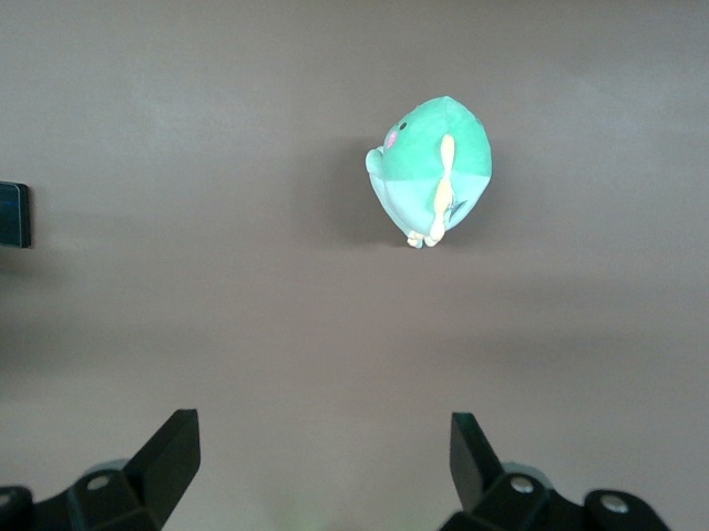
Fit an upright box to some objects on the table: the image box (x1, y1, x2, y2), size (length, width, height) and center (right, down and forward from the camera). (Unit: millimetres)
1. turquoise plush toy: [366, 96, 492, 248]; [118, 116, 173]; [78, -96, 464] mm

